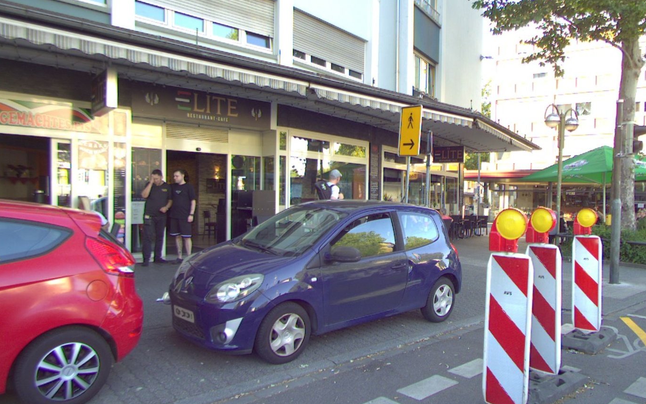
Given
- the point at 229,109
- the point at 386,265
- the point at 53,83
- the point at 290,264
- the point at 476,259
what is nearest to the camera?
the point at 290,264

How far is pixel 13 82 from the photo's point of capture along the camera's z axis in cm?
816

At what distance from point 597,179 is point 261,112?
13.8 metres

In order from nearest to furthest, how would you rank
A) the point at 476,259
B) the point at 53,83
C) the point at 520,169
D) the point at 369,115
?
the point at 53,83, the point at 476,259, the point at 369,115, the point at 520,169

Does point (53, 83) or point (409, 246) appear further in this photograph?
point (53, 83)

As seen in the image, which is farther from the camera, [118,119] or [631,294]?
[118,119]

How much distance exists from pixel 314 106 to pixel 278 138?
52.2 inches

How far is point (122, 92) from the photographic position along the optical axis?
9142mm

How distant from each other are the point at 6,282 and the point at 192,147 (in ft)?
25.0

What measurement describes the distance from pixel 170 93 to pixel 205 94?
72cm

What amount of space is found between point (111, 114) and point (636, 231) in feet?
38.9

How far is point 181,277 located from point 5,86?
18.3 ft

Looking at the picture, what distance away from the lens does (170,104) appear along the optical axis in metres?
9.65

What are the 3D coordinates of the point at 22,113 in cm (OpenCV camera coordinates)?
(-494, -140, 825)

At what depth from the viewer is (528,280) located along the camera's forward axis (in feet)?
27.9

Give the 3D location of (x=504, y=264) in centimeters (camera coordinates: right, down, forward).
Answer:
(415, 136, 1039)

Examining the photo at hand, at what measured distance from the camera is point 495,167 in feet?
105

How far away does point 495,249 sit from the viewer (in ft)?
10.2

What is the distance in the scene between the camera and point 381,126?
46.9 feet

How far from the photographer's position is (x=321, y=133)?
478 inches

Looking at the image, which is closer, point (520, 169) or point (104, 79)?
point (104, 79)

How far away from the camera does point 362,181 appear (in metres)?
13.8

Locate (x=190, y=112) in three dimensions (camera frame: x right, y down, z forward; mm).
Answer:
(-2677, -1738, 9855)
